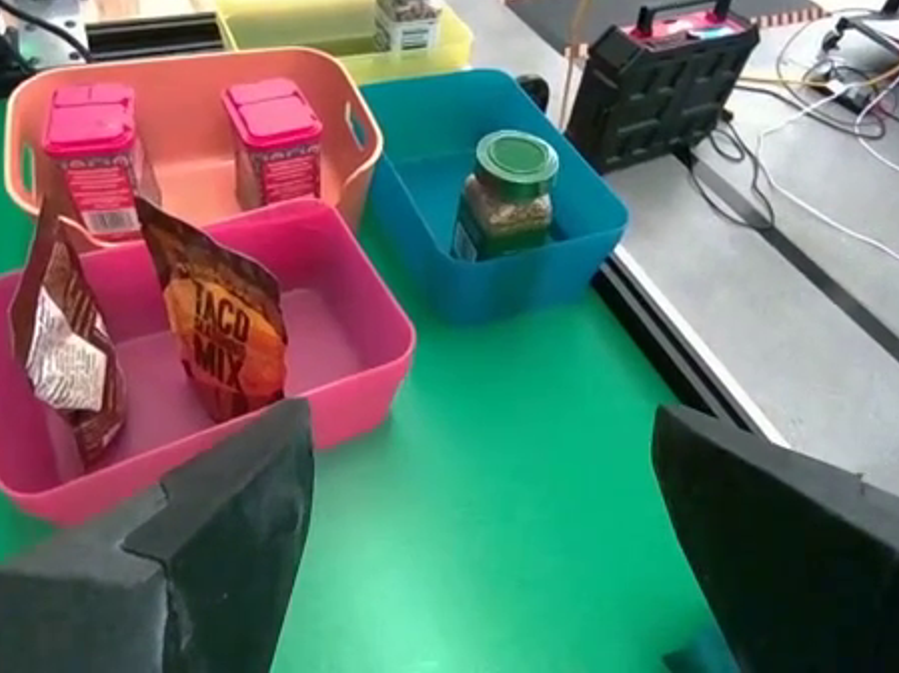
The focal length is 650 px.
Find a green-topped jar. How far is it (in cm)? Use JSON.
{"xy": [507, 211], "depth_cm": 35.6}
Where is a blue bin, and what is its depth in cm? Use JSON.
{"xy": [435, 111], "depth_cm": 49.9}
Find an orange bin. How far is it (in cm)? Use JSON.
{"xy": [177, 83], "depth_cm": 44.0}
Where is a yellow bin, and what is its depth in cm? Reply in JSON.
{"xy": [307, 11], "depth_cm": 58.2}
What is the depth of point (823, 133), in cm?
227.1
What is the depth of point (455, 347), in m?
0.401
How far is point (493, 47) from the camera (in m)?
2.389
